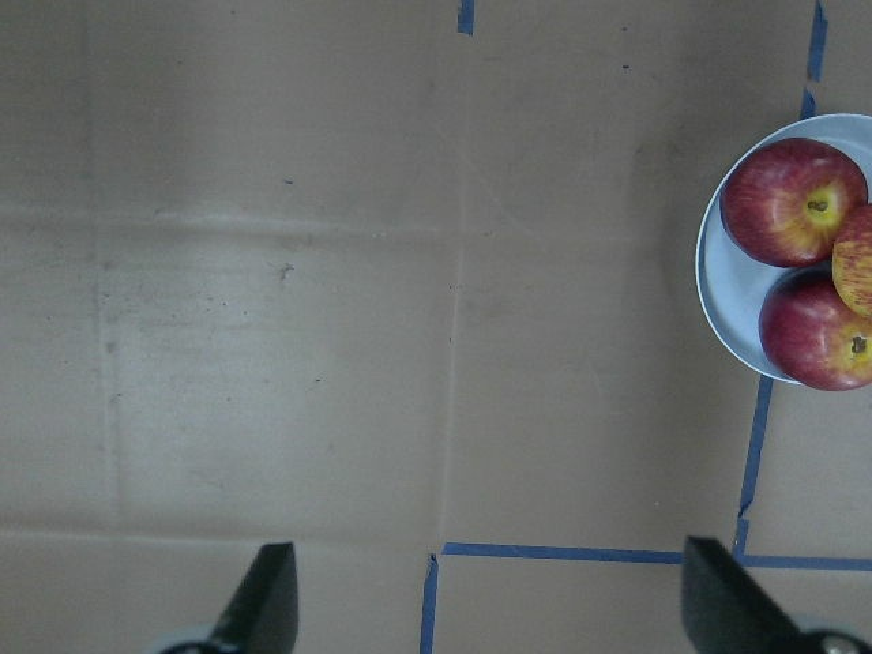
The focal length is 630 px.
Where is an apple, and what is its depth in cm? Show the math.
Position in the image: (788, 196)
Endpoints: (738, 165), (837, 231)
Size in pixels = √((837 - 738)² + (231 - 165)²) = 119 px
True size ≈ 6.9 cm
Depth = focal length · true size / size in pixels = 630 · 6.9 / 119 = 36.5 cm
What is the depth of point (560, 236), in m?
0.444
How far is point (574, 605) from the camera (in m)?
0.497
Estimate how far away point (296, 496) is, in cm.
47.7
